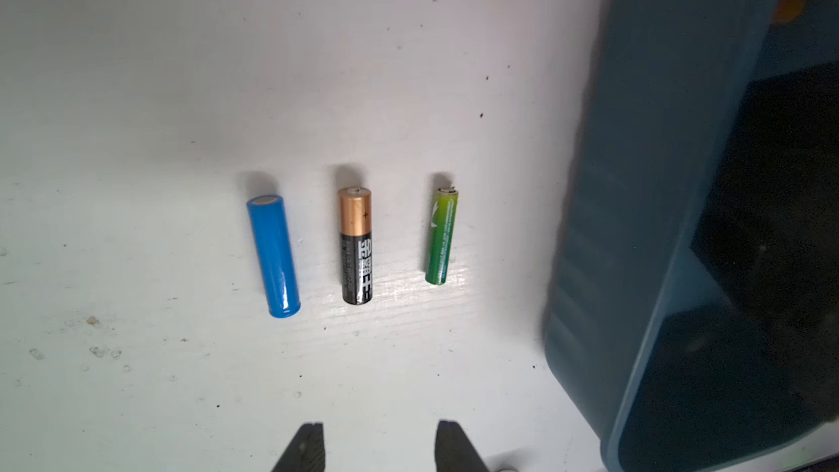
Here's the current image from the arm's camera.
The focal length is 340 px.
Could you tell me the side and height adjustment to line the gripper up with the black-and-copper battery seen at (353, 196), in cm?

Left: 1.2 cm, up: 4.4 cm.

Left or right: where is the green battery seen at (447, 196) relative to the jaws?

Right.

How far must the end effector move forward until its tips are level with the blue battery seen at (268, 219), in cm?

5.7 cm.

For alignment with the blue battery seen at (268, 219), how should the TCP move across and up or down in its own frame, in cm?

Left: 4.4 cm, up: 3.8 cm.

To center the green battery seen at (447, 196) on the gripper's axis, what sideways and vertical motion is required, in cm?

Right: 2.7 cm, up: 4.0 cm.

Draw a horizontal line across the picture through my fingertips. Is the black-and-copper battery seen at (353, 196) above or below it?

Above.

